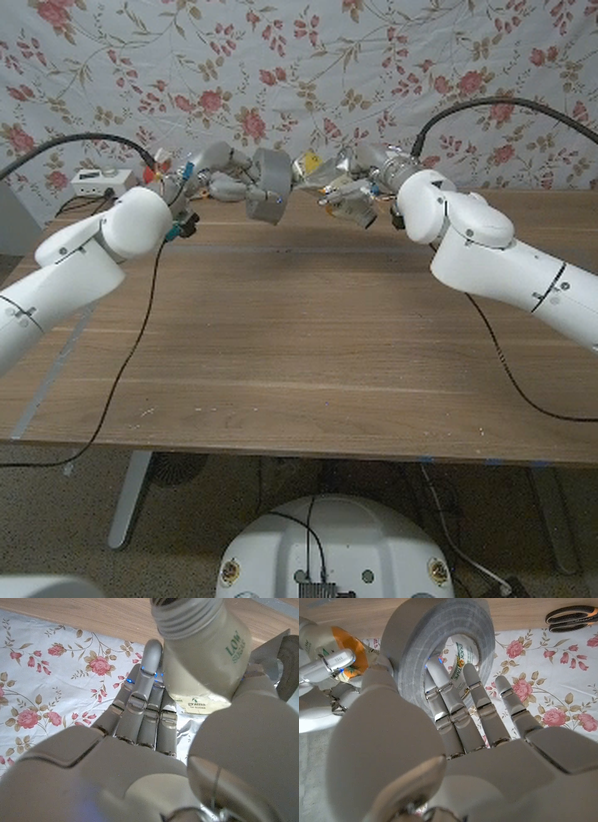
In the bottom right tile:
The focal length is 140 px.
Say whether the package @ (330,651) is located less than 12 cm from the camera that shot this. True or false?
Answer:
false
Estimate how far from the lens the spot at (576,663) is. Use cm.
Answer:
34.3
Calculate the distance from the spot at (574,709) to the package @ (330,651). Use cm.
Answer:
49.1
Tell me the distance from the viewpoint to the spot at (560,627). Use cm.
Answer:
34.5
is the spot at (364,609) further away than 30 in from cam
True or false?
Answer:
false
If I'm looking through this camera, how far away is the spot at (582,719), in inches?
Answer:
12.8
